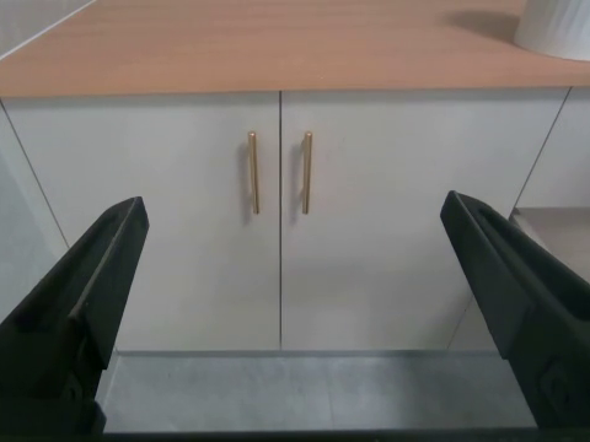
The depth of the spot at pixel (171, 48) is 67.2 centimetres.
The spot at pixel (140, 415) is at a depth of 96.2 centimetres.
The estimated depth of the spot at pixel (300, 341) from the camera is 98.5 centimetres.
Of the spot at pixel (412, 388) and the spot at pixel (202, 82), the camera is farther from the spot at pixel (412, 388).
